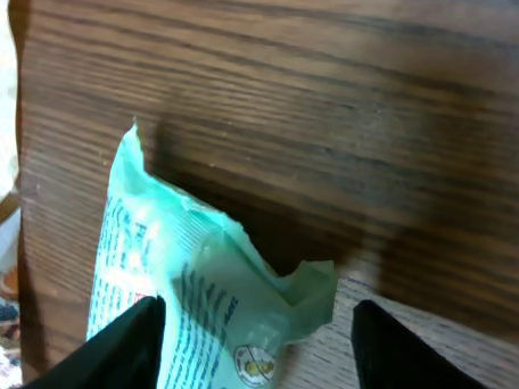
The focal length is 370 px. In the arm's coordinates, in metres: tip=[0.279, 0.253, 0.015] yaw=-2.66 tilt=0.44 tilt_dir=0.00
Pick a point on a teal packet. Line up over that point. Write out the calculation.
Teal packet: pixel (179, 256)
Going straight down, the gripper lands at: (260, 317)
Gap right in the image ≈ -0.018 m
Gap up in the image ≈ 0.016 m
Image right, in the arm's axes = (cos(yaw), sin(yaw)) = (cos(-2.66), sin(-2.66)) = (-0.886, -0.463)
Image up, in the arm's axes = (-sin(yaw), cos(yaw)) = (0.463, -0.886)
Move = gap right * image right + gap up * image up = -0.018 * (-0.886, -0.463) + 0.016 * (0.463, -0.886) = (0.023, -0.006) m
Goal = tip + move = (0.279, 0.253) + (0.023, -0.006) = (0.302, 0.247) m
Distance to move = sqrt(0.023^2 + (-0.006)^2) = 0.024 m
Lined up before moving (within 0.02 m)? 0.024 >= 0.02, so no
